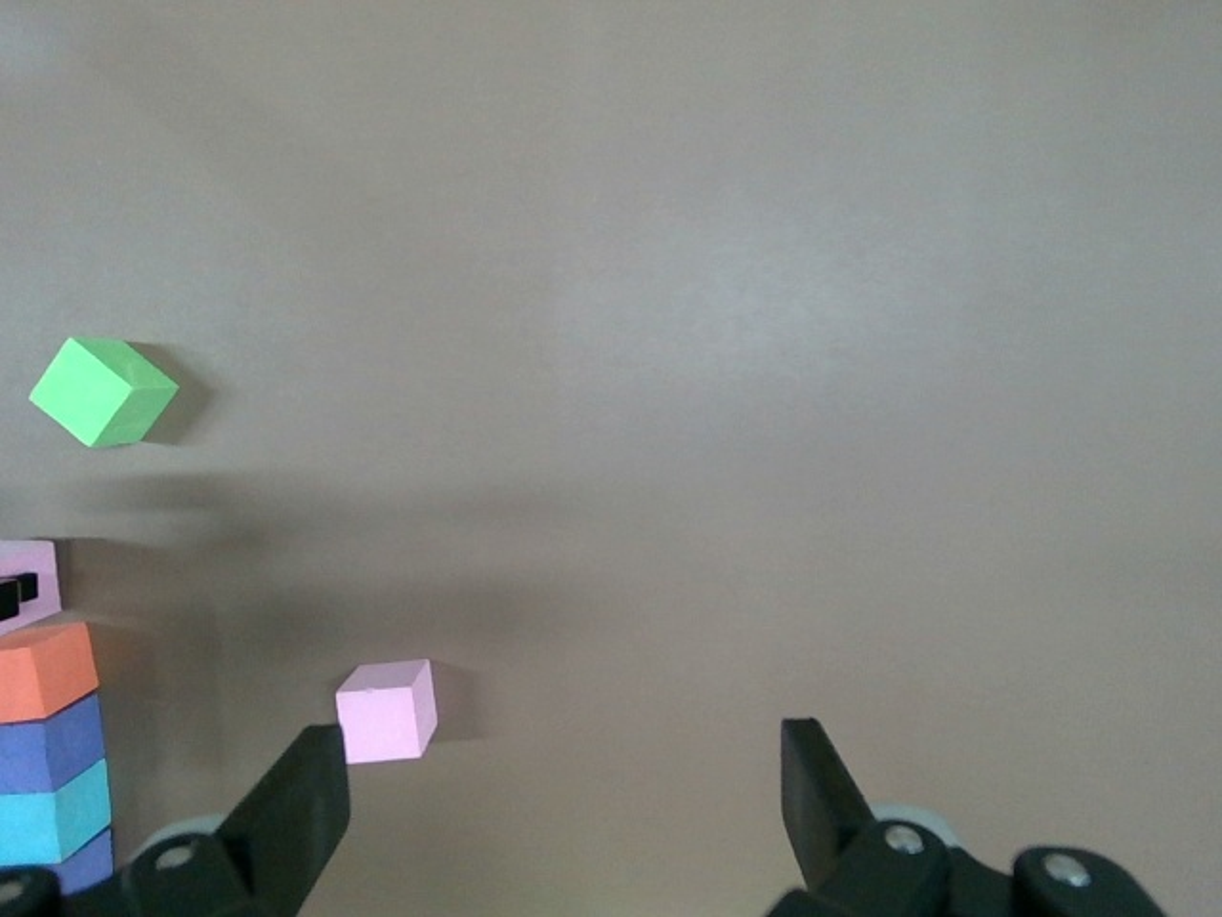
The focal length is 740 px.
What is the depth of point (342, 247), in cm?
60.2
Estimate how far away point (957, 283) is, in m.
0.595
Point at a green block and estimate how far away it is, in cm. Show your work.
Location: (104, 390)
Edge pixels: (70, 435), (135, 349)
Span in the image = sqrt((135 - 70)^2 + (435 - 349)^2) = 108 px
Actual span: about 8.5 cm
Depth = focal length * actual span / span in the image = 740 * 8.5 / 108 = 58.2 cm
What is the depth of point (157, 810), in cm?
65.5
